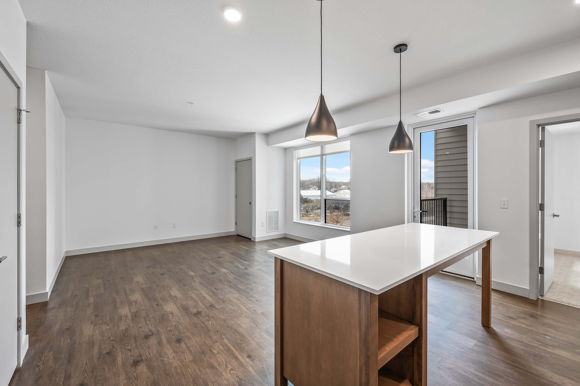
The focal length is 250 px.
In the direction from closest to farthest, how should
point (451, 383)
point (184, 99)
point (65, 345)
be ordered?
point (451, 383) < point (65, 345) < point (184, 99)

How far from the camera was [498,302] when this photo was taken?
2.83 meters

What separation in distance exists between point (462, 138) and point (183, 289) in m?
4.39

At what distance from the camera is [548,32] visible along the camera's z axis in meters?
2.18

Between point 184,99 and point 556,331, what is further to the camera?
point 184,99

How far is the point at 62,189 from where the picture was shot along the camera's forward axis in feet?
14.8

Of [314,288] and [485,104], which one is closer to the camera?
[314,288]

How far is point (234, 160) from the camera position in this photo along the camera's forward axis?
23.1 ft

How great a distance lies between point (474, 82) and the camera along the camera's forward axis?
285cm

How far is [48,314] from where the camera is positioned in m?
2.61

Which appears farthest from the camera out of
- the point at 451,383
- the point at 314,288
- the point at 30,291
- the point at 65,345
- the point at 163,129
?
the point at 163,129

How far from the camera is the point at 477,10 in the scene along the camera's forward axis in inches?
75.1

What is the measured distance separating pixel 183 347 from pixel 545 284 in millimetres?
3985

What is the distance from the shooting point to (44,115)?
114 inches

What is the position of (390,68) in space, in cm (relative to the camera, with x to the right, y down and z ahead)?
(113, -140, 285)

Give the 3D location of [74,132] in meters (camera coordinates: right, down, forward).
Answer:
(-4.20, -1.18, 4.93)

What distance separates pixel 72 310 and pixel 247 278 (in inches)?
77.1

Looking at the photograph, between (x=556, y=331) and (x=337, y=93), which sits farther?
(x=337, y=93)

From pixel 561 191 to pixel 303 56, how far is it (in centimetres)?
518

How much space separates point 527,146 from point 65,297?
18.8 feet

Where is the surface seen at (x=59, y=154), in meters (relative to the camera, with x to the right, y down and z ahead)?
(-3.74, -0.62, 4.10)

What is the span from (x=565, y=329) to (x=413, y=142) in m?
2.78

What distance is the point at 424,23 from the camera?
6.80ft
